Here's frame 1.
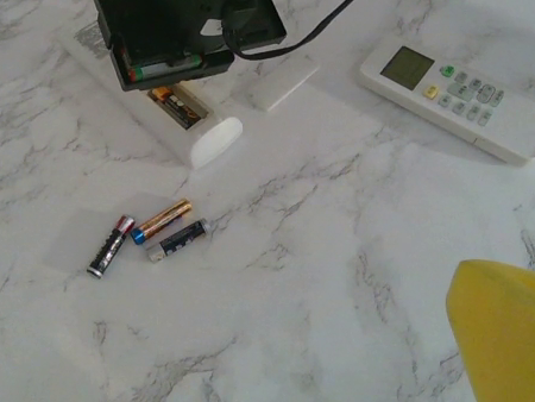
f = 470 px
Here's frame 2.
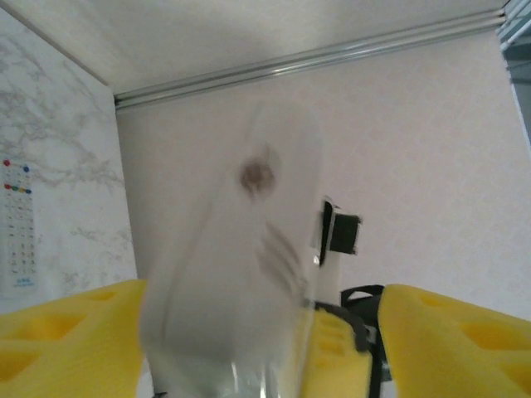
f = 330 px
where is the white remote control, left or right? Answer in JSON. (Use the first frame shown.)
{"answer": "right"}
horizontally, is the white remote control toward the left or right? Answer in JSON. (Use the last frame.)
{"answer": "left"}
